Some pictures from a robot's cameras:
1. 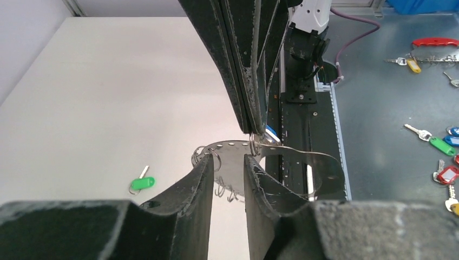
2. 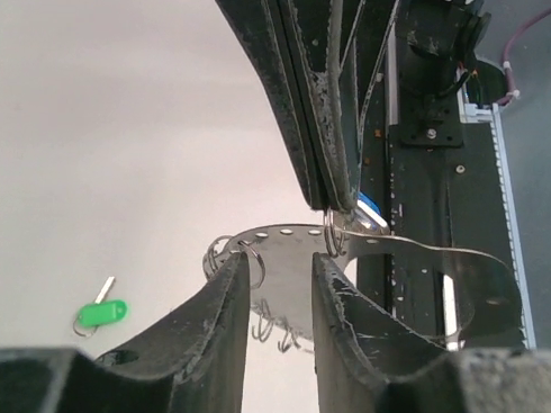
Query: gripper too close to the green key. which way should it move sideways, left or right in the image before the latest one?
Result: Right
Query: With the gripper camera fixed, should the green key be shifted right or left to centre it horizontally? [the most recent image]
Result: Right
